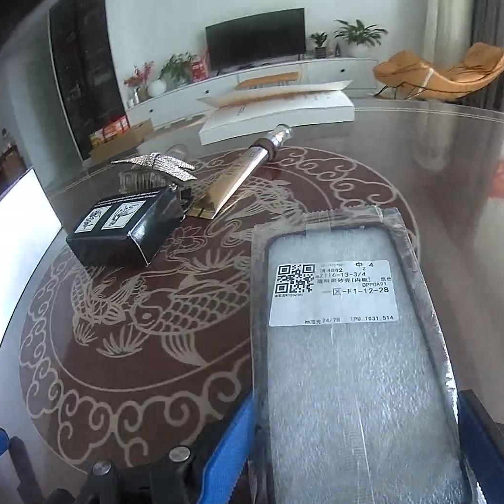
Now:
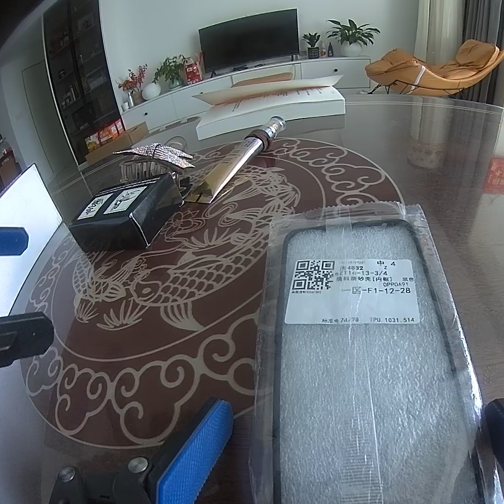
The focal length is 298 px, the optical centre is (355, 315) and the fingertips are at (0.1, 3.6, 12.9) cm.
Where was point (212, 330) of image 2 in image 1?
[216, 366]
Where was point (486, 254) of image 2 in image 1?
[490, 259]
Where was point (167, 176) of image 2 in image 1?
[167, 189]
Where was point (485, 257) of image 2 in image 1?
[489, 262]
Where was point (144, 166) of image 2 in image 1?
[144, 177]
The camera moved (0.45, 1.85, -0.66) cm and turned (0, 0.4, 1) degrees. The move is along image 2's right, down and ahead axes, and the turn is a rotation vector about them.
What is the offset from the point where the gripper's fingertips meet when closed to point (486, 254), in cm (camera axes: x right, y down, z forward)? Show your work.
Same point in image 1: (490, 259)
Lens distortion: too large to triangulate
Depth by eye: about 17.3 cm
Right of the camera: about 8.3 cm
Down from the camera: about -3.8 cm
From the fingertips = (right, down, depth) - fingertips = (8.3, -3.8, 17.3) - (0.1, 3.6, 12.9) = (8.2, -7.4, 4.4) cm
Would closing now pinch that exact spot? no
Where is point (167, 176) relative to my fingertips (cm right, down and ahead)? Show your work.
Same point in image 1: (167, 189)
Lens distortion: too large to triangulate
Depth by eye: about 18.2 cm
Right of the camera: about -14.8 cm
Down from the camera: about -11.0 cm
From the fingertips = (right, down, depth) - fingertips = (-14.8, -11.0, 18.2) - (0.1, 3.6, 12.9) = (-14.9, -14.6, 5.3) cm
Would closing now pinch that exact spot? no
